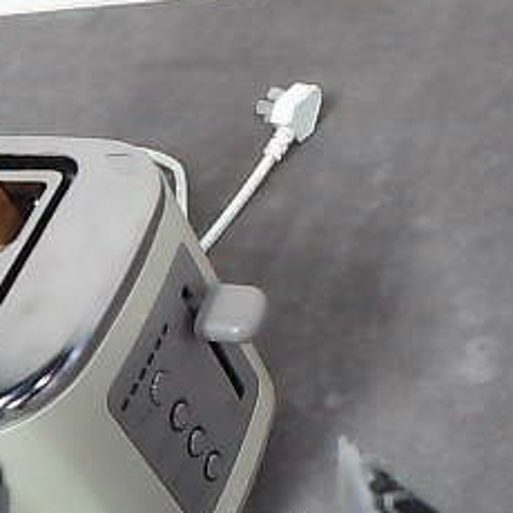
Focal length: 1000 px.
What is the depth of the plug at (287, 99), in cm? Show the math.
Physical size ≈ 3.8 cm
Edge pixels: (271, 88), (316, 120)
Apparent size = √((316 − 271)² + (120 − 88)²) = 55 px
Distance from the camera = focal length × physical size ÷ apparent size = 1000 × 3.8 ÷ 55 = 69.1 cm
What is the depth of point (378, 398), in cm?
52.5
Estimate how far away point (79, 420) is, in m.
0.38
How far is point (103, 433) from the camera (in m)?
0.39
